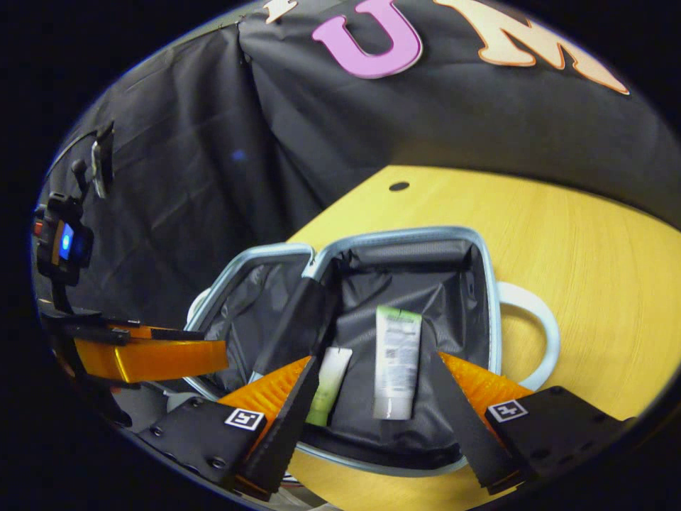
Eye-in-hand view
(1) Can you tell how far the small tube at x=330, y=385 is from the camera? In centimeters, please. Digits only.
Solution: 22.8
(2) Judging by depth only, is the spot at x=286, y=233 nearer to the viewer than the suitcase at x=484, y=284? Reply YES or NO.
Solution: NO
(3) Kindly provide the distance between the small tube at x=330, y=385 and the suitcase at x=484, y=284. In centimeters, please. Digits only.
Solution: 21.8
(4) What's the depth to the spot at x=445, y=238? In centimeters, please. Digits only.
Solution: 26.9
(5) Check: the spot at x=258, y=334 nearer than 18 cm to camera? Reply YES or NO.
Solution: NO
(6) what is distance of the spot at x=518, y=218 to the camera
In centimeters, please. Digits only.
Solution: 31.8
